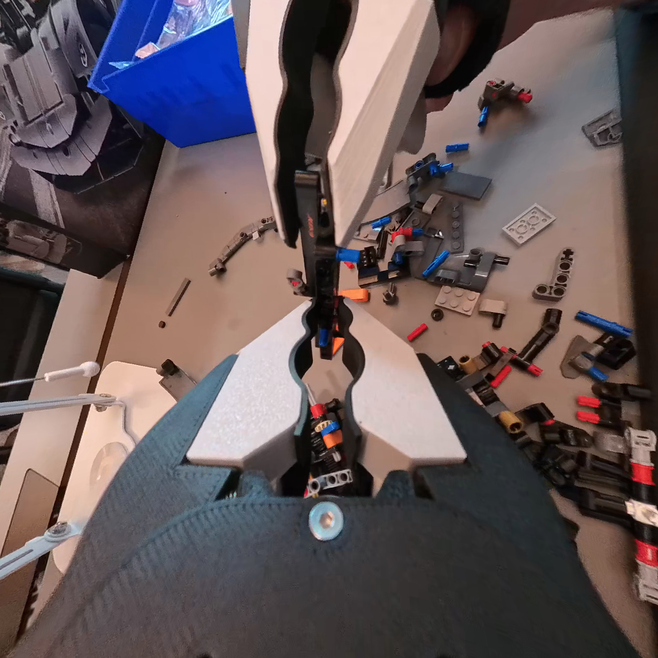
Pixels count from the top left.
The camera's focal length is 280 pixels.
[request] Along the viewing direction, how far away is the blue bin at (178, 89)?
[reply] Along the camera's viewing axis, the blue bin at (178, 89) is 28.4 centimeters out.
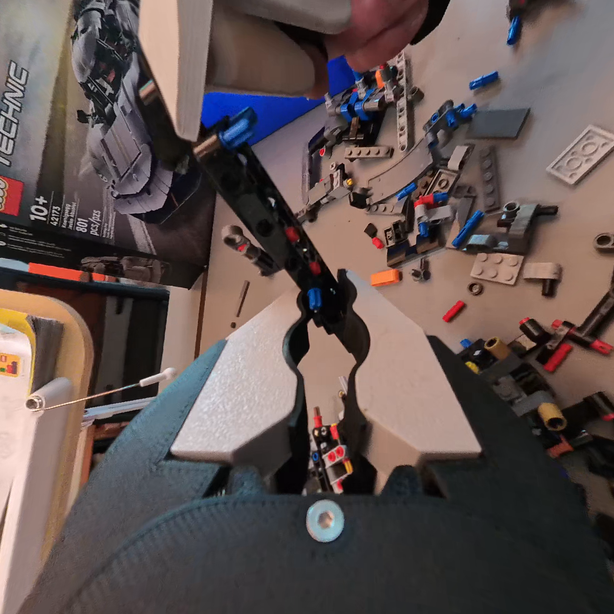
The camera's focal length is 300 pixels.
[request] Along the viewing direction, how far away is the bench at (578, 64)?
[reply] Along the camera's viewing axis, the bench at (578, 64) is 14.9 centimeters out.
